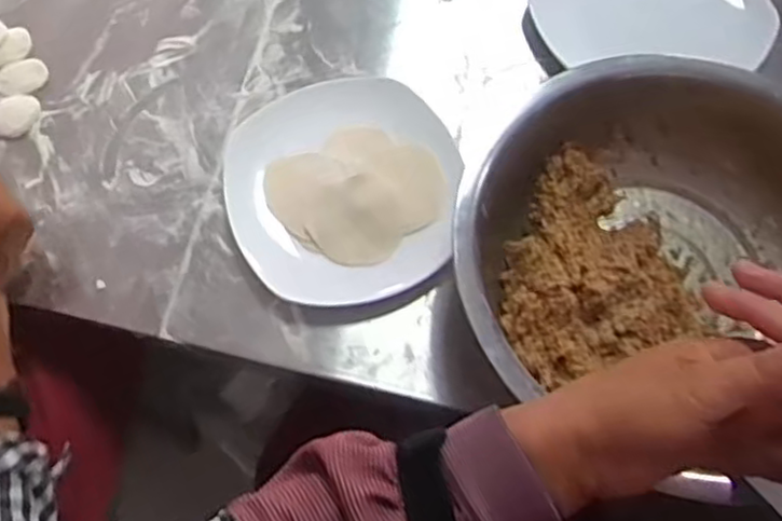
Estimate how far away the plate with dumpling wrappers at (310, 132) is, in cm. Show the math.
Edge pixels: (221, 185), (459, 185)
Real size ~ 18.7 cm
Size in the image = 459 - 221 = 238 px
Focal length ~ 750 px
Distance from the camera = focal length * real size / size in the image = 750 * 18.7 / 238 = 58.9 cm
